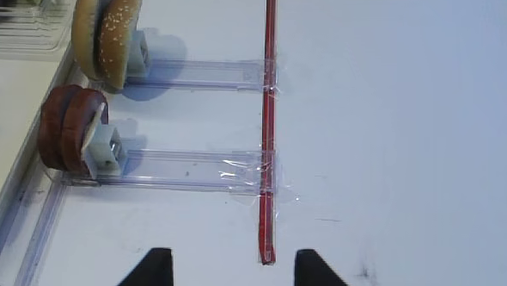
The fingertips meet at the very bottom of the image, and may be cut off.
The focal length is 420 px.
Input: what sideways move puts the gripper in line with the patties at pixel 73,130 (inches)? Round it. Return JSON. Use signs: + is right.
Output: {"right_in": -4}
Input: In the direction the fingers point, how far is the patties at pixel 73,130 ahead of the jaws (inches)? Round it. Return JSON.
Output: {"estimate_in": 7}
